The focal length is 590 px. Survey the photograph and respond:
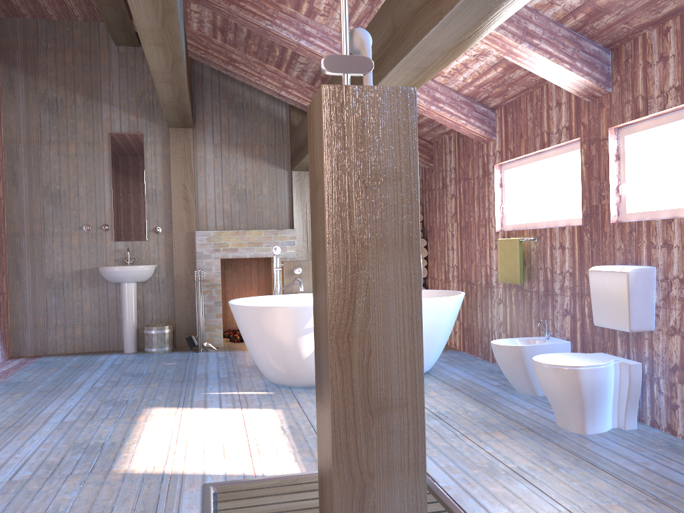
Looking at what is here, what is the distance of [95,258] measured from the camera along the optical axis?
21.4 feet

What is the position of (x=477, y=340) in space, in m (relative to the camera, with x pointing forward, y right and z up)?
(5.60, 1.28, -0.79)

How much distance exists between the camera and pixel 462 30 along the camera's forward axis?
2547mm

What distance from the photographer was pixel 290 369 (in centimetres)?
441

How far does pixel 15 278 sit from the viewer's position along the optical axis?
20.8 feet

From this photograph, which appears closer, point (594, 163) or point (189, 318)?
point (594, 163)

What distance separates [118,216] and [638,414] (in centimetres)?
539

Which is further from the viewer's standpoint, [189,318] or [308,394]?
[189,318]

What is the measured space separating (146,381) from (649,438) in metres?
3.72

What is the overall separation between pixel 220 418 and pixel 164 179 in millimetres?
3694

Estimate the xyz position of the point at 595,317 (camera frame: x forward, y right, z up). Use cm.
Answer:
(354, 152, -37)

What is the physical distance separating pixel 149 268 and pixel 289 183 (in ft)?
6.14

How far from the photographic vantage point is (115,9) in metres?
5.59

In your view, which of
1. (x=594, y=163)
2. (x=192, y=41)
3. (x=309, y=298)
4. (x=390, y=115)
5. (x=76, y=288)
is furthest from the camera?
(x=76, y=288)

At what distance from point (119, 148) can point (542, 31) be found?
4.75 m

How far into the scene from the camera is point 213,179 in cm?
680

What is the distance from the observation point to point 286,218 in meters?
6.99

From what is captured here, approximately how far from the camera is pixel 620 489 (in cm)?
251

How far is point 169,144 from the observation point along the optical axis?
21.7 feet

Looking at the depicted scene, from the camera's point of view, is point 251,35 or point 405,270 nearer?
point 405,270

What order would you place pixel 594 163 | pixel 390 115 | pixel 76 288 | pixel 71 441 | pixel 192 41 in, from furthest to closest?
pixel 76 288 → pixel 192 41 → pixel 594 163 → pixel 71 441 → pixel 390 115

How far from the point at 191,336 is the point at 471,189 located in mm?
3301

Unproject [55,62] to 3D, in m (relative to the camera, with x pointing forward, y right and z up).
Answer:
(6.43, -3.11, 2.11)
